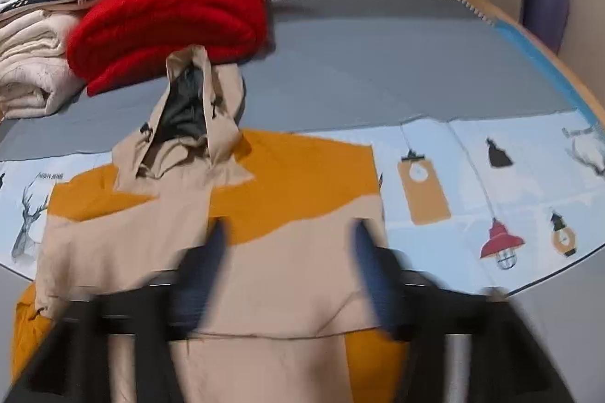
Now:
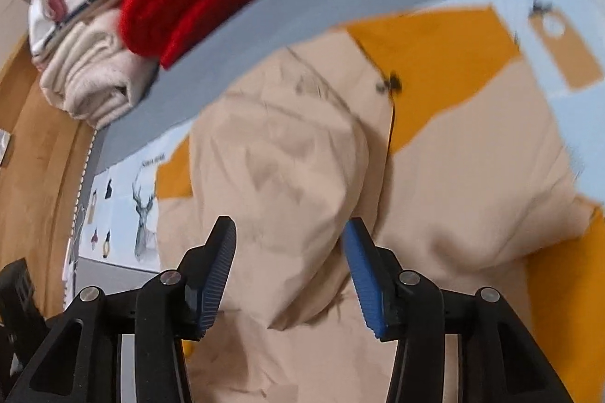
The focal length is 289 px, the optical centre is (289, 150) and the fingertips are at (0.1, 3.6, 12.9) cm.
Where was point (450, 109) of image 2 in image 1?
[304, 219]
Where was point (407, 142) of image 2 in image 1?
[262, 235]
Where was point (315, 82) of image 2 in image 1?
[203, 169]
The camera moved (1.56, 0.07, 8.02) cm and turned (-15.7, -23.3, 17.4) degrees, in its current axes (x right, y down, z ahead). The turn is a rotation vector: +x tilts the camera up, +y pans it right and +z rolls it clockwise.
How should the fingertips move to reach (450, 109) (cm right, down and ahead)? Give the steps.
Match in image 1: (304, 219)
Lens distortion: too large to triangulate
Depth by eye: about 23.4 cm
Right of the camera: about 14.8 cm
Down from the camera: about -3.8 cm
From the fingertips = (right, down, depth) - fingertips = (14.8, -3.8, 23.4) - (0.1, 3.6, 12.9) = (14.7, -7.4, 10.5) cm
If I closed now, would that point be between the fingertips? no
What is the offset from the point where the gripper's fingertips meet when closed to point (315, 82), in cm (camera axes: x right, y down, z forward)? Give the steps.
Match in image 1: (203, 169)
Lens distortion: too large to triangulate
Depth by eye: about 32.0 cm
Right of the camera = (x - centre x) * depth / focal length = (315 - 289) * 32.0 / 289 = 2.9 cm
Down from the camera = (y - centre y) * depth / focal length = (82 - 150) * 32.0 / 289 = -7.5 cm
From the fingertips = (right, down, depth) - fingertips = (2.9, -7.5, 32.0) - (0.1, 3.6, 12.9) = (2.8, -11.1, 19.1) cm
If I closed now, would that point be between the fingertips? no
